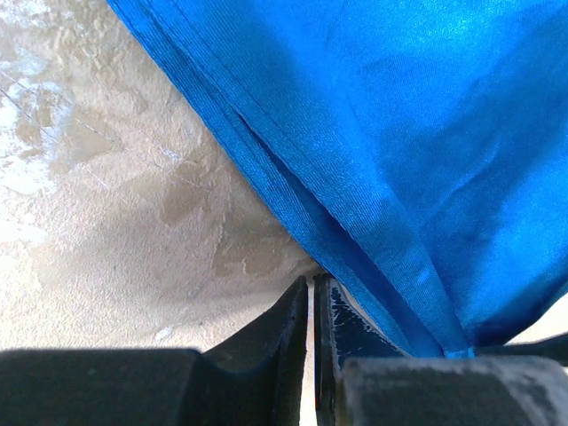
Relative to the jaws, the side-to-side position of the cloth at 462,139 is 5.5 cm to the right.
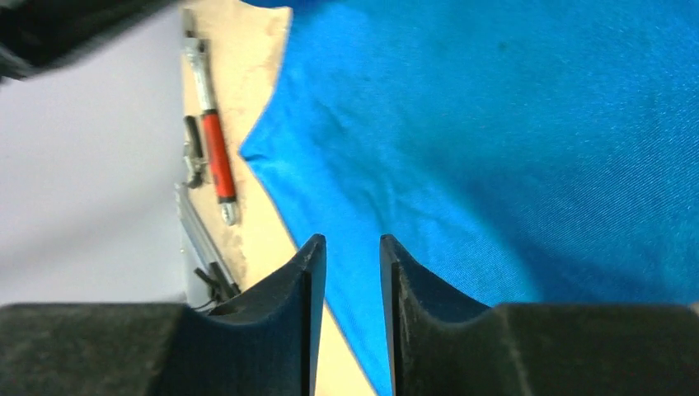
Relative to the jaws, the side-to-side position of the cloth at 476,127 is 5.3 cm to the right.
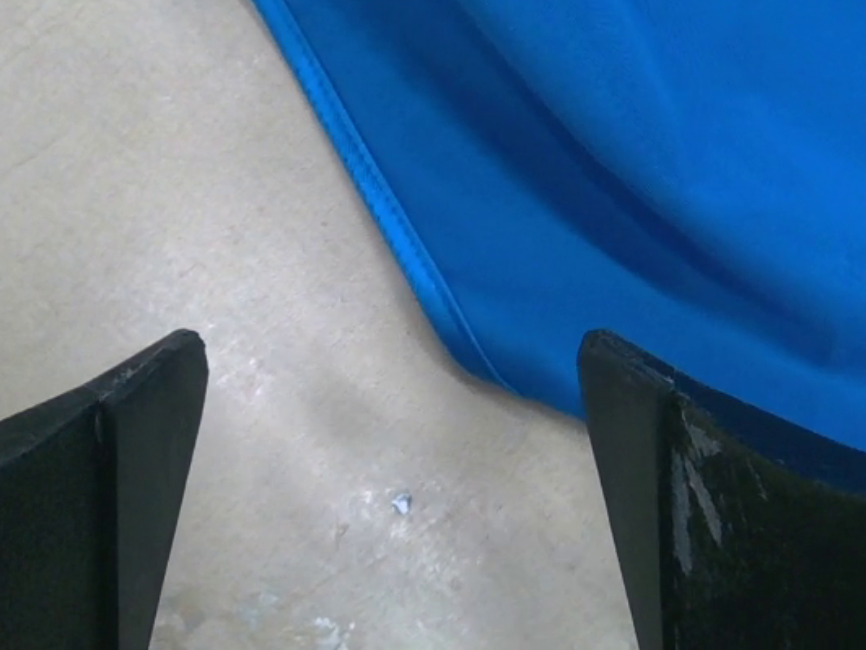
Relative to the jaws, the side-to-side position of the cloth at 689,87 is 7.9 cm to the right.
